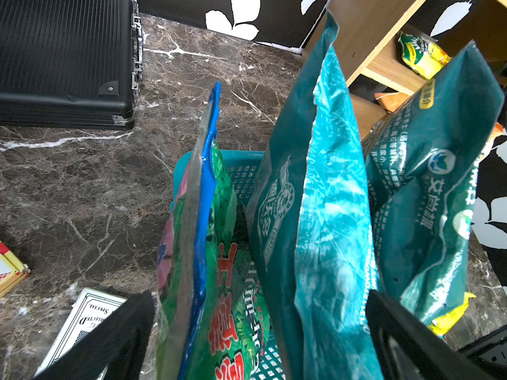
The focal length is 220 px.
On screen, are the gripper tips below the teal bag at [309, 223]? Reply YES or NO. YES.
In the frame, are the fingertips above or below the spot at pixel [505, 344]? The fingertips appear above the spot at pixel [505, 344] in the frame.
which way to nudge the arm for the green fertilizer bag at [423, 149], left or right Right!
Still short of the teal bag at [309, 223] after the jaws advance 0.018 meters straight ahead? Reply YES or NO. YES
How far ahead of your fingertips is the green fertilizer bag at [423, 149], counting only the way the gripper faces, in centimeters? 10.3 centimeters along the approach axis.
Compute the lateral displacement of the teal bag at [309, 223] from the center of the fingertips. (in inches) Roughly 1.0 inches to the right.
